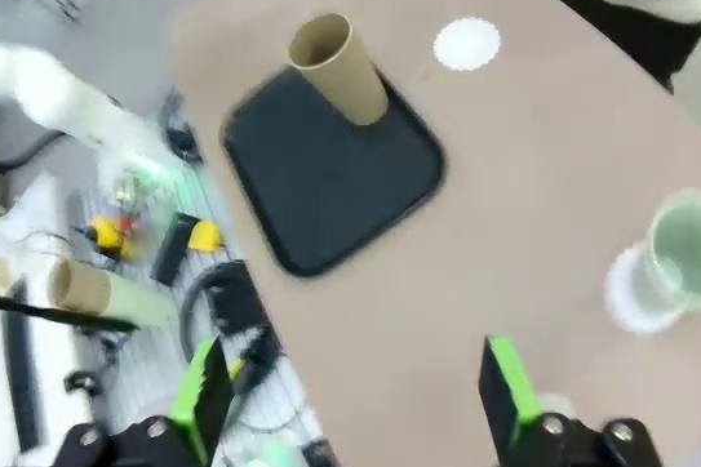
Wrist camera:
Farther one, the tray at pixel (332, 168) or the mint cup at pixel (695, 250)? Tell me briefly.
Answer:
The tray sits farther back.
Ignore everything else; how wide is the tan cup at pixel (337, 65)? Tell me briefly.
Answer:
About 7.6 centimetres across.
How do the tan cup at pixel (337, 65) and the bare coaster at pixel (466, 41) compare, which is closer to the camera? Tell me briefly.
Answer:
The tan cup, I think.
Distance of the tray at pixel (332, 168) relative to the bare coaster at pixel (466, 41)? Tell me briefly.
Answer:
26.8 centimetres
How far is it from the tan cup at pixel (337, 65) over to the mint cup at pixel (695, 250)? Tell me briefly.
Answer:
My estimate is 43.0 centimetres.
